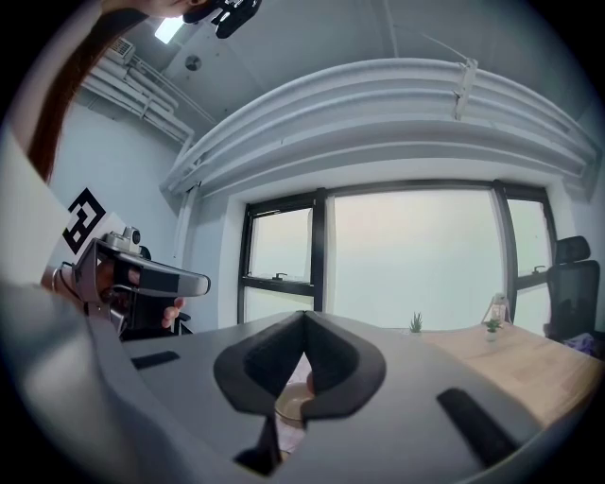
From the viewpoint of this photo, the spot at <304, 171> is 105.6 centimetres away.
The spot at <336, 271> lies at roughly 117.9 centimetres from the camera.
Measured from the camera, the closer of the spot at <244, 257> and the spot at <230, 140> is the spot at <230, 140>.
As far as I can tell, the spot at <277, 278> is 137.7 centimetres from the camera.
Comparing the spot at <226, 234> with the spot at <378, 240>, the object at greater depth is the spot at <226, 234>.
